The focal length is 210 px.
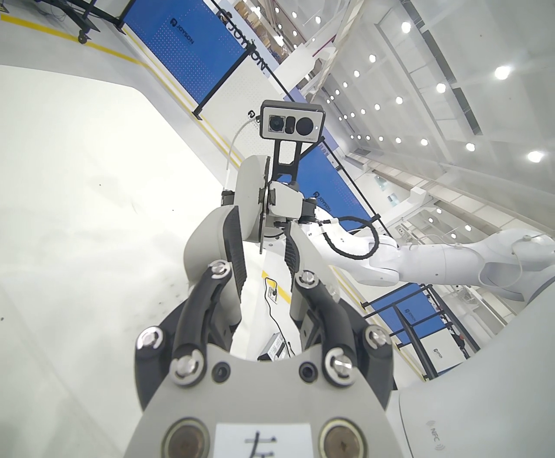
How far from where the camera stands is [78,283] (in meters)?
0.215

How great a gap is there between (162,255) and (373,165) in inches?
291.01

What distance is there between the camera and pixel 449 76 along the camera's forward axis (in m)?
3.918

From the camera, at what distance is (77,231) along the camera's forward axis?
0.243 m

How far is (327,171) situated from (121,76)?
2.663 meters

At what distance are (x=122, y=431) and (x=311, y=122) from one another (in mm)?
352

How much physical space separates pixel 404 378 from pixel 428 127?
572.8 centimetres

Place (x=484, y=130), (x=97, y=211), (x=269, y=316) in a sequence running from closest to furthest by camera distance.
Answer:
(x=97, y=211) → (x=269, y=316) → (x=484, y=130)

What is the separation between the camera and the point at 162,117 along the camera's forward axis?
577 mm

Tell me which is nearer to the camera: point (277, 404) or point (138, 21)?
point (277, 404)

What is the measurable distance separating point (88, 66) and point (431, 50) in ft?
19.137

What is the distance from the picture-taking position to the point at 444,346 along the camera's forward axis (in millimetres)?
3962

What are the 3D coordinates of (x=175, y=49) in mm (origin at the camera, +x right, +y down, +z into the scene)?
(-1225, -2333, 2538)

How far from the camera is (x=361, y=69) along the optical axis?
18.201 feet

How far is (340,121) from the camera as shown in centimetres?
660.0

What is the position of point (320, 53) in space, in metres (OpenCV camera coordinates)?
(1.266, -4.425, 5.020)

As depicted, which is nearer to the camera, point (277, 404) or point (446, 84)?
point (277, 404)

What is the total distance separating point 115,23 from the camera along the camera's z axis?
2384mm

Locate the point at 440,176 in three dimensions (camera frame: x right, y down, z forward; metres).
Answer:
(4.614, -1.441, 5.406)

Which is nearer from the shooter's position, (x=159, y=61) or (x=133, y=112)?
(x=133, y=112)

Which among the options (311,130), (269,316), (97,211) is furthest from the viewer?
(269,316)

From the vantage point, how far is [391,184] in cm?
621.9

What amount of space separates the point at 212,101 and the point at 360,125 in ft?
18.359
